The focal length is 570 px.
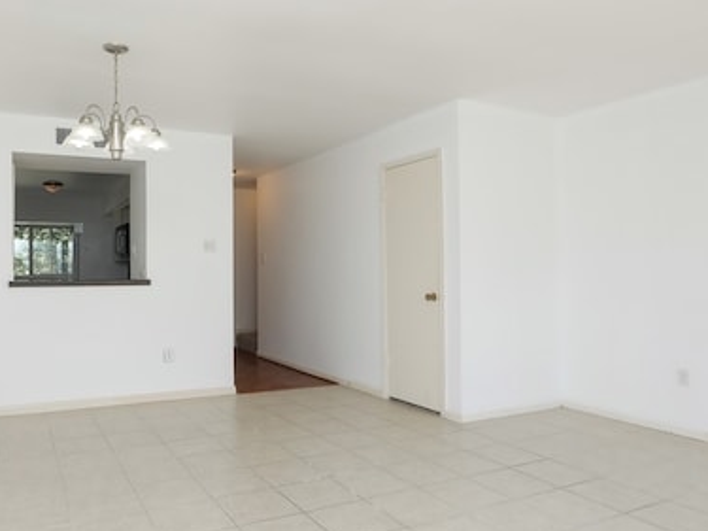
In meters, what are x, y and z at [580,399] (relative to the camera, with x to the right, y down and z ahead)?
(1.73, 1.05, 4.81)

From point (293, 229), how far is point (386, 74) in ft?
9.86

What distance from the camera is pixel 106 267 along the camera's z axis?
8652 millimetres

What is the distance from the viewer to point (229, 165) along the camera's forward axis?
16.5ft

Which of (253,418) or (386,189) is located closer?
(253,418)

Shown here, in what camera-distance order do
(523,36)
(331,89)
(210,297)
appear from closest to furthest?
(523,36), (331,89), (210,297)

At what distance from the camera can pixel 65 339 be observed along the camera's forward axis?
4.23 metres

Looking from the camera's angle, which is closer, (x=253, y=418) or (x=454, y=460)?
(x=454, y=460)

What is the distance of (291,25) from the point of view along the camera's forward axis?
283 cm

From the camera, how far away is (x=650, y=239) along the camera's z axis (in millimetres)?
4368

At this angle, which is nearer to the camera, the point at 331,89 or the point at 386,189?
the point at 331,89

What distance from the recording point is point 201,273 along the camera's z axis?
4.85 meters

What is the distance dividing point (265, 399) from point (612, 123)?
3.42 meters

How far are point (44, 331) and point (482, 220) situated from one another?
3.45m

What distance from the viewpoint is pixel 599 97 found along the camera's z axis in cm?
440

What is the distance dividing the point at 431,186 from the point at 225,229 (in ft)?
5.89

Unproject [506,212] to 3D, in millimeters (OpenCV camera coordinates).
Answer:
(1132, -402, 4599)

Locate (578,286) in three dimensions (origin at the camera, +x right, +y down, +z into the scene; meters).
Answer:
(1.73, 0.17, 4.84)

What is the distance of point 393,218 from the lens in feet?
16.1

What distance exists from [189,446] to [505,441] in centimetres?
200

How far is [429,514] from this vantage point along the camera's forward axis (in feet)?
8.56

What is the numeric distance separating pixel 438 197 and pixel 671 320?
5.73 feet

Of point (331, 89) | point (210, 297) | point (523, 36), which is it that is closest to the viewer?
point (523, 36)
